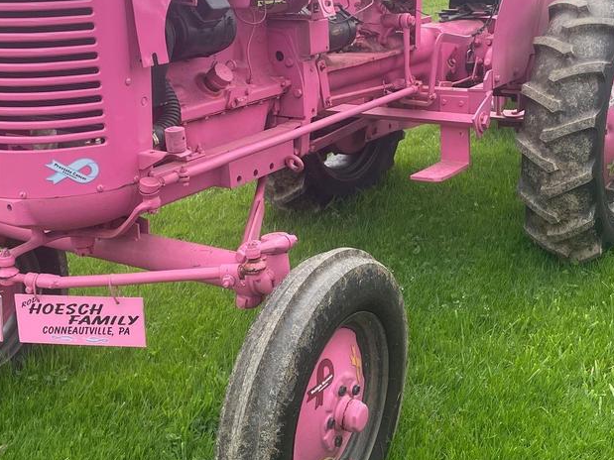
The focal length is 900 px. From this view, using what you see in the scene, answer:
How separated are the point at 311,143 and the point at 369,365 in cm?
110

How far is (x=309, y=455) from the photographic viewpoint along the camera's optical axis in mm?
2394

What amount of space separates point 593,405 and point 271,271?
3.96 ft

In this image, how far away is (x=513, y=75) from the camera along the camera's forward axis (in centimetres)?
406

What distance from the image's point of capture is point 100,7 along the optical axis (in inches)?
89.9

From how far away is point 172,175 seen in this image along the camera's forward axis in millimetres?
2504

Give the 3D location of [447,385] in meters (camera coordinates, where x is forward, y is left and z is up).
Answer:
(3.09, -0.48, -0.53)

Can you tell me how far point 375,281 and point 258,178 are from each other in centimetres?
75

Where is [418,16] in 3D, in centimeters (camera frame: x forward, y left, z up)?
(380, -48, 91)

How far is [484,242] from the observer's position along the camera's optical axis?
166 inches

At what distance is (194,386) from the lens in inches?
124

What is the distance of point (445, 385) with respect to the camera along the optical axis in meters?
3.09

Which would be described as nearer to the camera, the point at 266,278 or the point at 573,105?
the point at 266,278

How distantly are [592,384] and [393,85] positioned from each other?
4.87ft

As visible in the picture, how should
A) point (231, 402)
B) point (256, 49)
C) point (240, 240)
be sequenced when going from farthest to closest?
1. point (240, 240)
2. point (256, 49)
3. point (231, 402)

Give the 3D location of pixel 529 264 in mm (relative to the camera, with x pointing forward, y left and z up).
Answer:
(3937, -977, -150)

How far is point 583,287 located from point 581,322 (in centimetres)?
29

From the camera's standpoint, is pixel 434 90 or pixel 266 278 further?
pixel 434 90

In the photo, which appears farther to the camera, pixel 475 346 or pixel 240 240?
pixel 240 240

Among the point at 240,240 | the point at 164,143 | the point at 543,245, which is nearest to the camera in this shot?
the point at 164,143

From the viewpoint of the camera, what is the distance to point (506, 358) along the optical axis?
3251mm

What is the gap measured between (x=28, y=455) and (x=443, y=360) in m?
1.43

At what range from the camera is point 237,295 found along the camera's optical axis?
8.32ft
